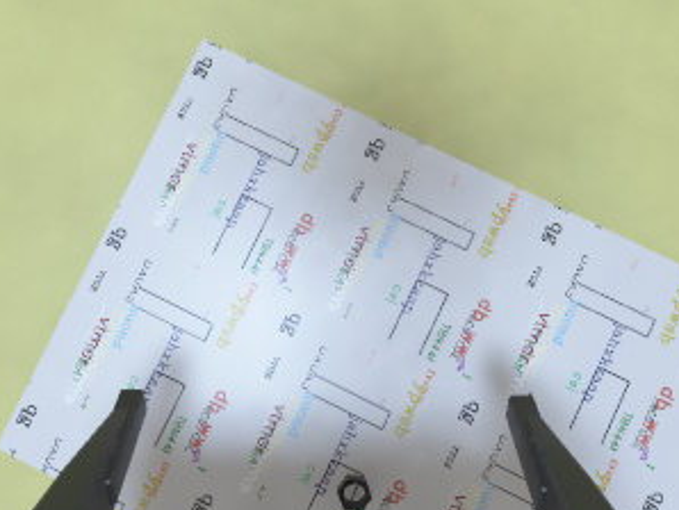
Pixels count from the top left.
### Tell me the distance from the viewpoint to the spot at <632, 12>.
About 9.5 in.

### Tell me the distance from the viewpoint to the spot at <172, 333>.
About 8.7 in.

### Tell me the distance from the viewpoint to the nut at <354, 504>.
About 8.6 in.

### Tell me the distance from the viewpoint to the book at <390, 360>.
About 8.8 in.

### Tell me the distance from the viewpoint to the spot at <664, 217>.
About 9.5 in.

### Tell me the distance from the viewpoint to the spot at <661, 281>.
About 8.9 in.

